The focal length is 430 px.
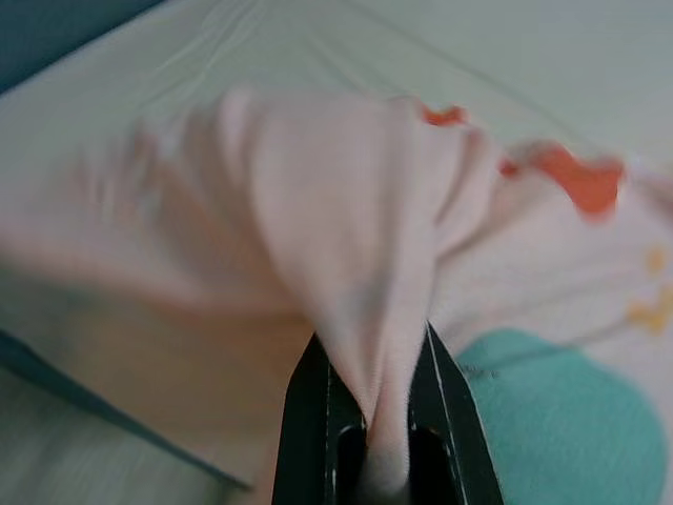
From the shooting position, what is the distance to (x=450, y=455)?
64mm

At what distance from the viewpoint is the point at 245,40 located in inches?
30.16

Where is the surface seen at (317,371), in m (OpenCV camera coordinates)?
(-0.004, 0.021, 0.076)

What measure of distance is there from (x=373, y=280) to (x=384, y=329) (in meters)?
0.011

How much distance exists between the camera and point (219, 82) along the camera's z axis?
688mm

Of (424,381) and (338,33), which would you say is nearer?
(424,381)

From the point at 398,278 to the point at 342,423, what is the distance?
3.0 centimetres

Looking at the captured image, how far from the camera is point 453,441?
0.066 m

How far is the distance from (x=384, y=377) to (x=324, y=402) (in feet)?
0.035

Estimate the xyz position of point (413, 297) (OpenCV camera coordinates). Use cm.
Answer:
(1.4, 0.9, 8.3)

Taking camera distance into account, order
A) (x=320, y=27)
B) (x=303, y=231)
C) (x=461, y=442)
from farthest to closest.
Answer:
(x=320, y=27) → (x=303, y=231) → (x=461, y=442)

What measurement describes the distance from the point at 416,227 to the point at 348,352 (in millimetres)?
37

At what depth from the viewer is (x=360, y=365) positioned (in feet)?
0.241

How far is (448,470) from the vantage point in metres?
0.063

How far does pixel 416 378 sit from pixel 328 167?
0.198 ft

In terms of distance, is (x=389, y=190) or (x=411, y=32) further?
(x=411, y=32)

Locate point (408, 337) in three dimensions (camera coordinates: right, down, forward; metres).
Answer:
(0.012, 0.015, 0.077)

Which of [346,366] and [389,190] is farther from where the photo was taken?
[389,190]

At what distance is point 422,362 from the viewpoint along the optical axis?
76 millimetres

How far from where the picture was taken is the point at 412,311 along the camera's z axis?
0.081 metres

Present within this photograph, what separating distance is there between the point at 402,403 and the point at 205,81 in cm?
69.8

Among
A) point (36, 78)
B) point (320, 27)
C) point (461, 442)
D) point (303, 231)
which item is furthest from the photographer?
point (320, 27)

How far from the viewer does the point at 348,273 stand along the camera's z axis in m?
0.086
